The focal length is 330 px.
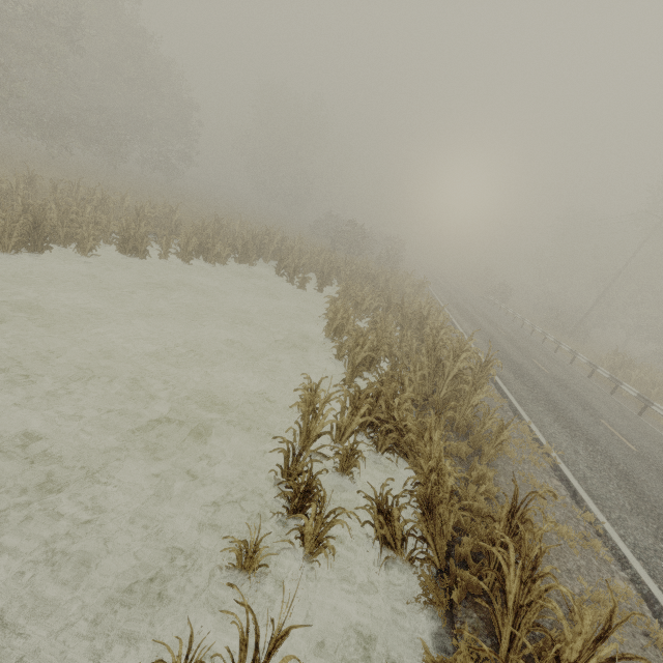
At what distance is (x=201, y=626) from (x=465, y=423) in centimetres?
637

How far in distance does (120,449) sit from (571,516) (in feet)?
28.4

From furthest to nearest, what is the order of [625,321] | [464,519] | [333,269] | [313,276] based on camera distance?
[625,321] > [313,276] > [333,269] > [464,519]

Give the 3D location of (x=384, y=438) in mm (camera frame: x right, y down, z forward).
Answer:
(1099, 2208, 6828)

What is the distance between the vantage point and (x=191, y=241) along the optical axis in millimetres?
14258

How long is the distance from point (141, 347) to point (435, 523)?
781cm

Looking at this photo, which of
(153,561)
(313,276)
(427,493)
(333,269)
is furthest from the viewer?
(313,276)

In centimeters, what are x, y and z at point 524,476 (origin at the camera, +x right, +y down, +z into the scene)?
(436, 326, 748)

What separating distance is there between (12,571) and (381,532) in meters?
4.34

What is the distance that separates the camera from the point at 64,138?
23.8m

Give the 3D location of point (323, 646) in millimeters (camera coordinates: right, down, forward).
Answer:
(-94, 3836, 4031)

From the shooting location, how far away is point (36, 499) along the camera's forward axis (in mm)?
4453

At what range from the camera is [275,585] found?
4473 mm

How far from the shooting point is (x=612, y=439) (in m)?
10.6

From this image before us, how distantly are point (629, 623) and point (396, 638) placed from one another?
3.56 metres

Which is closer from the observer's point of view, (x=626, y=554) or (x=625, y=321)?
(x=626, y=554)

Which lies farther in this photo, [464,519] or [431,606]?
[464,519]

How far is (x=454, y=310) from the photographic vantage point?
24.2 metres

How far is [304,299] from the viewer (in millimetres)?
17266

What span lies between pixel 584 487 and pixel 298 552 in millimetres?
6916

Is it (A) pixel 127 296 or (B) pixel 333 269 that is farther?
(B) pixel 333 269
